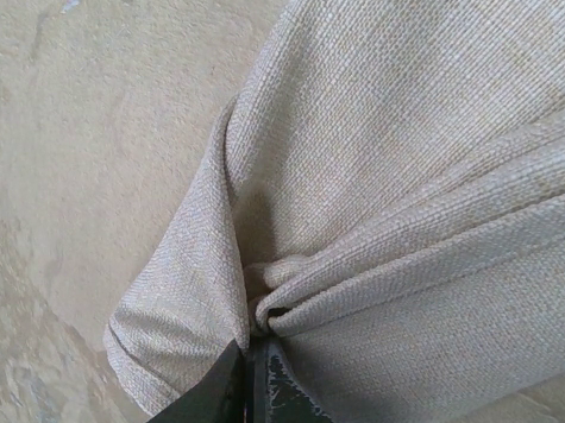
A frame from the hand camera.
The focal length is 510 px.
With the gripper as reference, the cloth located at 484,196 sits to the right.
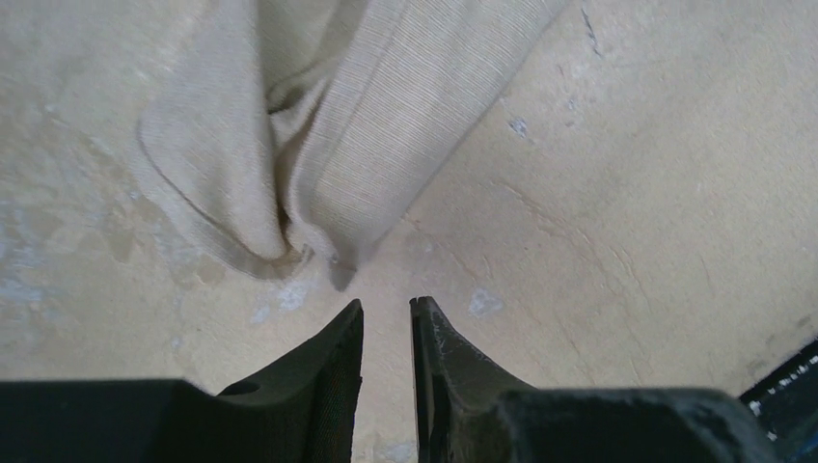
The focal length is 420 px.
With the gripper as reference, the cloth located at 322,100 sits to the left.
